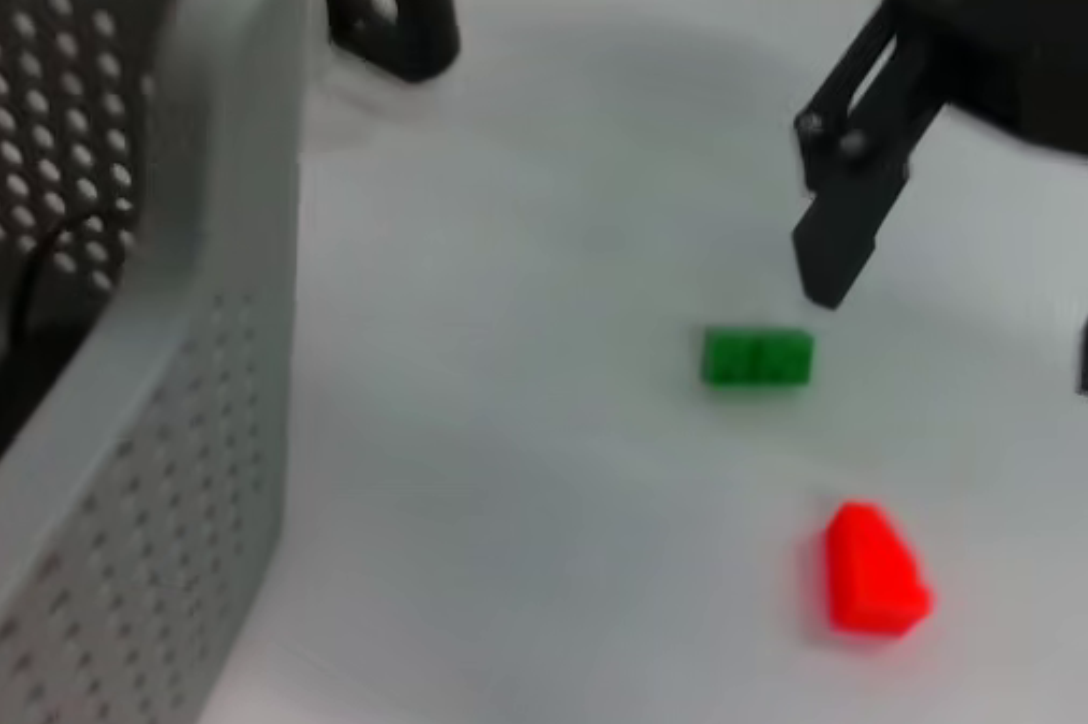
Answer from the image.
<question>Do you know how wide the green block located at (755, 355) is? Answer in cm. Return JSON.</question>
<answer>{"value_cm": 1.8}</answer>
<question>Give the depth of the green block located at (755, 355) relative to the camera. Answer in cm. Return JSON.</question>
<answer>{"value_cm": 38.3}</answer>
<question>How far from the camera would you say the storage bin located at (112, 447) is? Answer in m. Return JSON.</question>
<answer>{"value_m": 0.164}</answer>
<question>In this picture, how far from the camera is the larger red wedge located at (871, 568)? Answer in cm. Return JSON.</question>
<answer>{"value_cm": 34.0}</answer>
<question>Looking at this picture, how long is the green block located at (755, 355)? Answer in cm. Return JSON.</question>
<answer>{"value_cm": 3.3}</answer>
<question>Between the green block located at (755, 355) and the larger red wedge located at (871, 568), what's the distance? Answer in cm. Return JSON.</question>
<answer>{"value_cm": 7.5}</answer>
